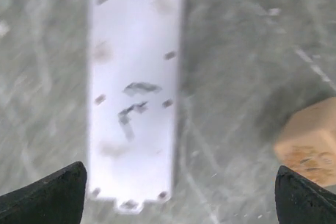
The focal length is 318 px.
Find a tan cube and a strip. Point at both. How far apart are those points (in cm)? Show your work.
Tan cube: pixel (322, 142), depth: about 25.3 cm
Strip: pixel (137, 79), depth: about 27.7 cm
Difference in the image plane: about 16.2 cm
Depth difference = 27.7 - 25.3 = 2.4 cm
Distance = sqrt(difference in the image plane^2 + depth difference^2) = sqrt(16.2^2 + 2.4^2) = 16.4 cm
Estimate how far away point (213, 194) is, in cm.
33.2
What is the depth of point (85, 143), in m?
0.316
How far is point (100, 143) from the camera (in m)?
0.286
